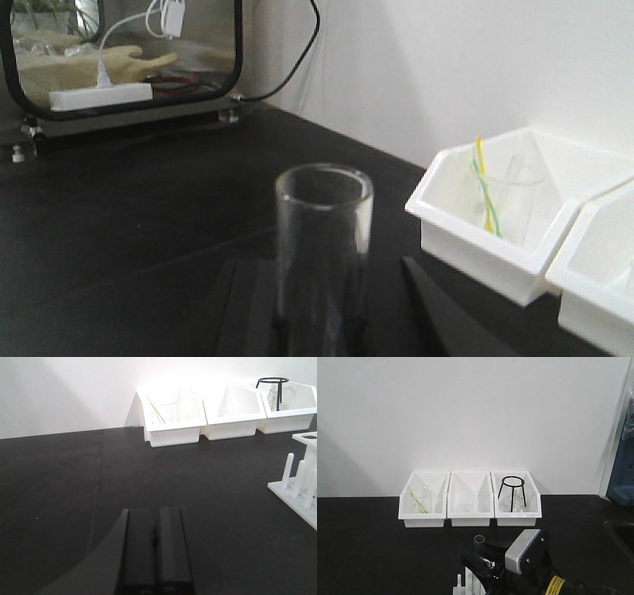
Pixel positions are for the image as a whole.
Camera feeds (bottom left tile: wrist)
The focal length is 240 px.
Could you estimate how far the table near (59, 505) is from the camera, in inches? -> 17.6 in
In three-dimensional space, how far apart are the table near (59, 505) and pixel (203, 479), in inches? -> 11.0 in
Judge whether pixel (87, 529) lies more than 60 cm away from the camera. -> nope
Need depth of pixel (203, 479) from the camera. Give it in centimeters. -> 49.4 cm
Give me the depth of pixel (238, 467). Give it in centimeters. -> 53.2 cm
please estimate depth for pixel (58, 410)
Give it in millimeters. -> 790 mm
